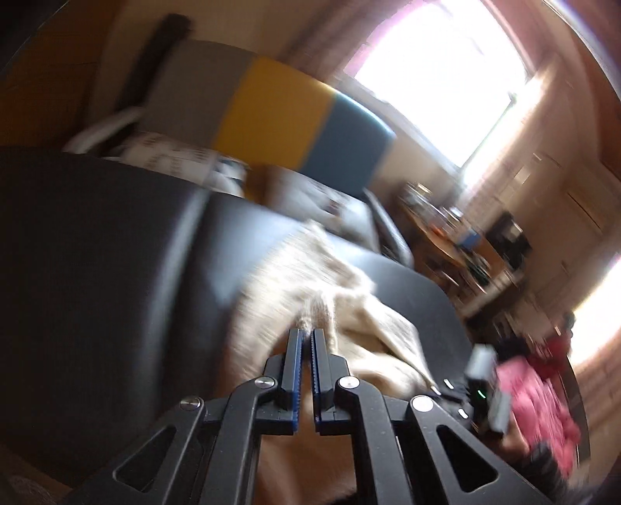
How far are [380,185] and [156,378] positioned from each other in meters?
1.59

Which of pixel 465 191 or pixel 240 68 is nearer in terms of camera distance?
pixel 240 68

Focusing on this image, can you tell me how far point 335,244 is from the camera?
0.61 meters

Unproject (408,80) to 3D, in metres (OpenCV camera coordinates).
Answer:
(0.642, -1.165, 1.042)

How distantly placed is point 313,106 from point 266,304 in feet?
3.07

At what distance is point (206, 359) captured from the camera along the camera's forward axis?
25.8 centimetres

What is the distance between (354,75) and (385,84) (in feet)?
0.73

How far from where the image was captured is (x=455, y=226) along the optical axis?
147.8cm

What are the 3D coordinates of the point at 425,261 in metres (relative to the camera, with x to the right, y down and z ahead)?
(0.818, -0.040, 1.485)

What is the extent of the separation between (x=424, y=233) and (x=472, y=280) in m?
0.80

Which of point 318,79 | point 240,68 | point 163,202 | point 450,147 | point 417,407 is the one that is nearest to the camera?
point 417,407

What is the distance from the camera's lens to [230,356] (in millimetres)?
224

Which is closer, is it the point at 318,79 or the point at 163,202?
the point at 163,202

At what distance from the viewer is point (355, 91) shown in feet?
3.49

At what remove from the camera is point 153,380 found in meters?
0.21

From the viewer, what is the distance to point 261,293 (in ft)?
0.96

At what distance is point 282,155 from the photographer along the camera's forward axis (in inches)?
37.84
